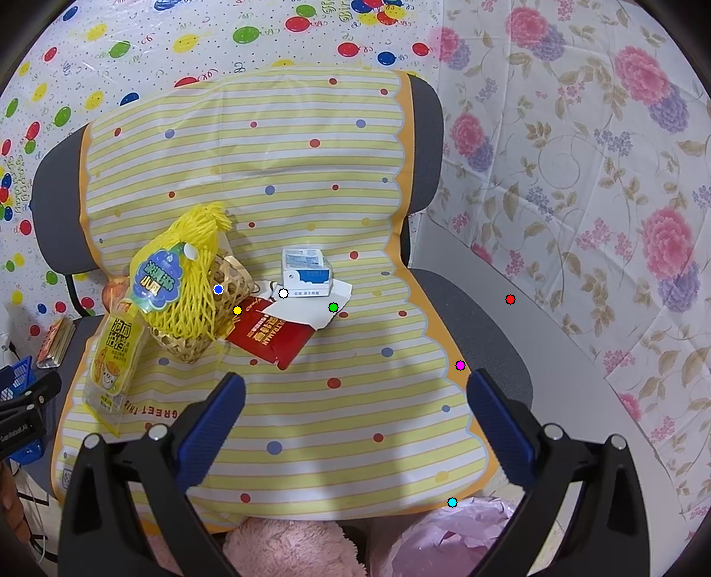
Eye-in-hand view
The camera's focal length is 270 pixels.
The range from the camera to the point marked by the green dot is 15.5 in.
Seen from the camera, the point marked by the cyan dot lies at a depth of 8.9 in.
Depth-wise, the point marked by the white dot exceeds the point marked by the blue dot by 3.9 in.
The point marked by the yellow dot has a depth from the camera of 13.6 in.
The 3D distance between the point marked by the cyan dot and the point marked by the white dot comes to 13.9 in.
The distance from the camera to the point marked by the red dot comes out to 22.0 in.
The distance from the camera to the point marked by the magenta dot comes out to 12.1 in.
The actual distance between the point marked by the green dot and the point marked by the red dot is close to 16.6 in.
